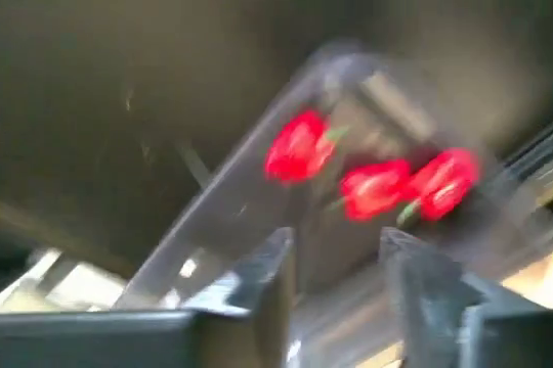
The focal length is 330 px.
Q1. How much distance separates the camera from the red pepper at column 371, row 184?
A1. 201 mm.

Q2. Looking at the gripper, is the red pepper at column 371, row 184 off to its left or its right?
A2. Right.

